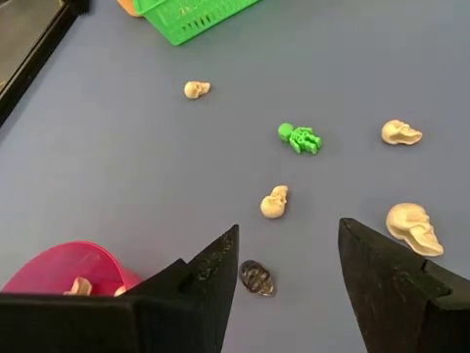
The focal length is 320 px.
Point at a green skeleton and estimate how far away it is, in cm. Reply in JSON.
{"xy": [301, 137], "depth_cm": 23.3}
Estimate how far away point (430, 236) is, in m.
0.17
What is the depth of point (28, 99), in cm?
41.7
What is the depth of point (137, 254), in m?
0.24
